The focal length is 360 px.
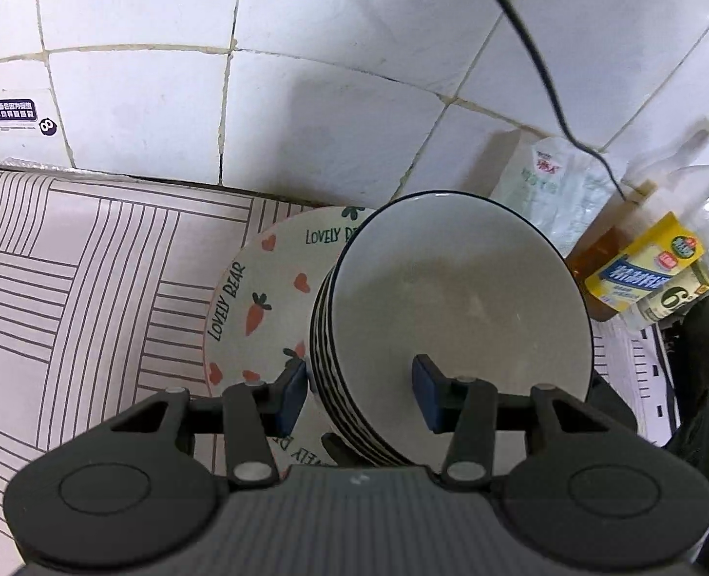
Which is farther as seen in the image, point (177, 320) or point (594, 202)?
point (594, 202)

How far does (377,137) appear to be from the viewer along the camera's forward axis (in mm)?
254

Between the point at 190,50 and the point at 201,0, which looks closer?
the point at 201,0

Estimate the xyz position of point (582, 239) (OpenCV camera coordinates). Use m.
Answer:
(0.252, -0.052, 0.343)

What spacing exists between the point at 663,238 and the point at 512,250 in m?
0.221

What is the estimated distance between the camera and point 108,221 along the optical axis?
0.779 feet

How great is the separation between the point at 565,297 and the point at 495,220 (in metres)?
0.050

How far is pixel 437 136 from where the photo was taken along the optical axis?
25.2cm

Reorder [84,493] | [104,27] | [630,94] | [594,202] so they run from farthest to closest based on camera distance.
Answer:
1. [594,202]
2. [630,94]
3. [104,27]
4. [84,493]

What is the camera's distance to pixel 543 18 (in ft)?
0.510

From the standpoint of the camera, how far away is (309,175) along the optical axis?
11.32 inches

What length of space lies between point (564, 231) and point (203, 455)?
0.314 metres

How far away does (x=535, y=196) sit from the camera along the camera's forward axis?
24.6 centimetres

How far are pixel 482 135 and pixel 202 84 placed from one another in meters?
0.207

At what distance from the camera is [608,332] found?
354 mm

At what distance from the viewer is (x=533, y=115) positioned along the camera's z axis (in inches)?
8.91

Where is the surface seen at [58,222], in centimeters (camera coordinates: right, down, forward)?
(-24.2, -5.2, 22.0)

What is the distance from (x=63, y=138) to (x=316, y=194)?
0.788 ft

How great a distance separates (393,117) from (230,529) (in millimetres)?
254

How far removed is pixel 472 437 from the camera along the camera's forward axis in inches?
2.80

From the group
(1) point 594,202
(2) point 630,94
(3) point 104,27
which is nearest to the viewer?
(3) point 104,27

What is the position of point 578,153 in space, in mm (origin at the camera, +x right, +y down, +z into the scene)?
(176, -105, 232)

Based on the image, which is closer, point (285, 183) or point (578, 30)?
point (578, 30)
